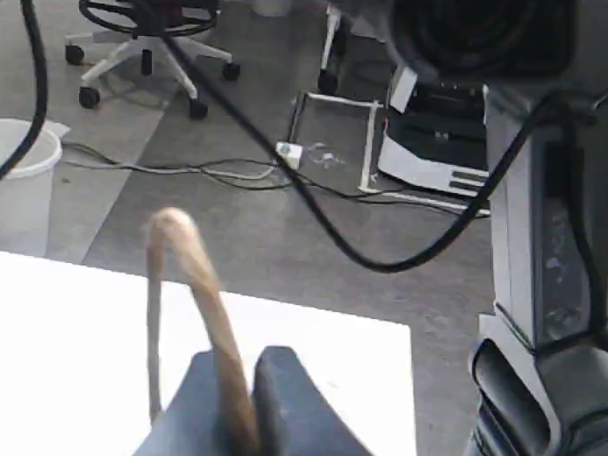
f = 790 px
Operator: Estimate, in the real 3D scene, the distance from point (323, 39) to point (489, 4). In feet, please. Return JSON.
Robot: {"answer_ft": 11.2}
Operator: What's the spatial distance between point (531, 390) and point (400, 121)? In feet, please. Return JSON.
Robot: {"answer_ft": 7.1}
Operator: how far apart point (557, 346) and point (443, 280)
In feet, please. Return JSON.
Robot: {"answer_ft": 5.8}
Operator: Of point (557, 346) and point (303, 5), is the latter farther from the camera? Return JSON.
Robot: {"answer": true}
